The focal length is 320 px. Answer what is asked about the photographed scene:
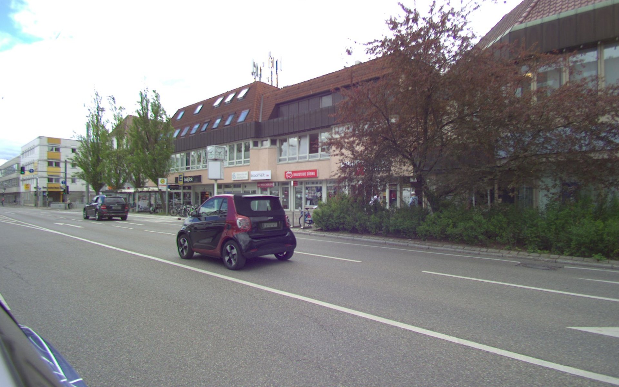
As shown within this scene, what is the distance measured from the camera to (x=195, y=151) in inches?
1471

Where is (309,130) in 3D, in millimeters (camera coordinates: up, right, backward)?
(5036, 400, -27039)

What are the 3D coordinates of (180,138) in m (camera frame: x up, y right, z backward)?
(6.47, -15.26, -39.60)

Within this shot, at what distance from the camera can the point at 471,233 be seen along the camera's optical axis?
9642 mm

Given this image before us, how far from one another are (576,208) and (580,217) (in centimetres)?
58

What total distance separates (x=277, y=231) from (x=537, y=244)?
7.31 metres

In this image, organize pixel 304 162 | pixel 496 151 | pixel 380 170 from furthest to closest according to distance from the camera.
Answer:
pixel 304 162 > pixel 380 170 > pixel 496 151

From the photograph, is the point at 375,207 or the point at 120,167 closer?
the point at 375,207

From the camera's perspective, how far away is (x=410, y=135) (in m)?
12.5

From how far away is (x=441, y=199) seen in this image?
12.6 metres

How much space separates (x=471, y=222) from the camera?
404 inches

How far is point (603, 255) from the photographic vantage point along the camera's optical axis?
26.0ft

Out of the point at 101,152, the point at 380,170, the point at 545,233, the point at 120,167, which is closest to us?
the point at 545,233

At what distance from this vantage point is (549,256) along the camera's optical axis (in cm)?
791

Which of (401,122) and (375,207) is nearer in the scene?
(401,122)

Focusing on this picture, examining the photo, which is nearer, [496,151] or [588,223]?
[588,223]

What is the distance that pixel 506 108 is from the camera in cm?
945

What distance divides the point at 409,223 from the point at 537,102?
198 inches

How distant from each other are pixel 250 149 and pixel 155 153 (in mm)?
9588

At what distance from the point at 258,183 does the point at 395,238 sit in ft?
69.2

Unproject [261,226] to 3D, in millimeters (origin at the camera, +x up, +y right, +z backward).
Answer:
(-605, -777, -5806)

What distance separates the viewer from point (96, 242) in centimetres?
1079

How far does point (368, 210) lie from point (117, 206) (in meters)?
16.9
